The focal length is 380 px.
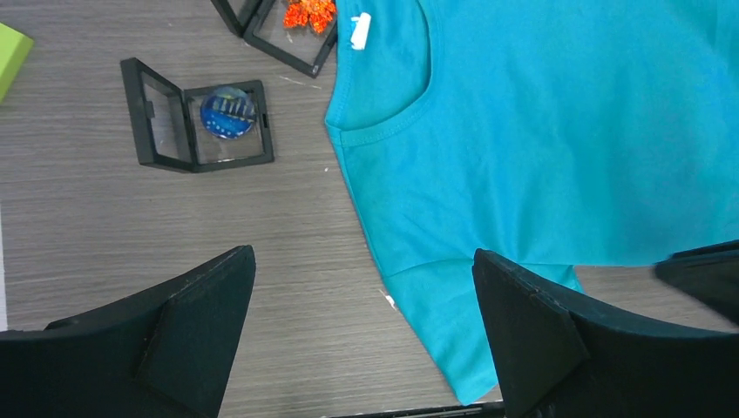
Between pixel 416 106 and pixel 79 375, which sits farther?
pixel 416 106

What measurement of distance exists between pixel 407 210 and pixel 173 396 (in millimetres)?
255

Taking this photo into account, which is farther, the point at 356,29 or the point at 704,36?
the point at 704,36

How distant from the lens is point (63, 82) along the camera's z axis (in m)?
0.309

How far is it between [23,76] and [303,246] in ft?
0.881

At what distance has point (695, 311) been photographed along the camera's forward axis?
35.1cm

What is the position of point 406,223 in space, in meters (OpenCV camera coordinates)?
(0.032, 0.012, 0.327)

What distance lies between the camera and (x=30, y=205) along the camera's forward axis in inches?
12.11

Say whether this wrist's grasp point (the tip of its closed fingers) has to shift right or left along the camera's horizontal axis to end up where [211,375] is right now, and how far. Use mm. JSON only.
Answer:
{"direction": "left", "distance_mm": 43}

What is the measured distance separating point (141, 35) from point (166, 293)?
0.311 metres

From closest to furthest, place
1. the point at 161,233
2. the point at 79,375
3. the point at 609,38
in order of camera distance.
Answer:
1. the point at 79,375
2. the point at 161,233
3. the point at 609,38

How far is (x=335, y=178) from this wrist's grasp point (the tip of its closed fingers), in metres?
0.185

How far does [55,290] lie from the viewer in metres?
0.309

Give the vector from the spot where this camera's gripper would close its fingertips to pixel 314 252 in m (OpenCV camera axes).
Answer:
(-0.045, 0.018, 0.176)

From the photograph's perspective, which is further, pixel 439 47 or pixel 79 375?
pixel 439 47

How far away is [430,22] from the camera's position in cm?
32.8

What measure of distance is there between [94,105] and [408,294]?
30.9cm

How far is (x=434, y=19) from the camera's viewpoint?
0.330 metres

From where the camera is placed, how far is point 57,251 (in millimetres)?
309

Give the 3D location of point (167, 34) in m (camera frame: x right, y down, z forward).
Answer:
(-0.171, -0.149, 0.316)

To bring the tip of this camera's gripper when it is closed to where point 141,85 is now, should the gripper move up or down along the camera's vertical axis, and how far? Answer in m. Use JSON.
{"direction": "up", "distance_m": 0.099}

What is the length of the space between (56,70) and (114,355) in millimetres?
352

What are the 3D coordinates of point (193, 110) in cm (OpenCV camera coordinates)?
(-14.8, -8.4, 31.5)

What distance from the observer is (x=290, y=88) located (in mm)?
323

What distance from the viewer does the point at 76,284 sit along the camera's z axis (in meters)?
0.311

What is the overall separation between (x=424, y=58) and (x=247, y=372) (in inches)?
12.31

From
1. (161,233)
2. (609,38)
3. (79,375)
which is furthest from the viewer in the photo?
(609,38)
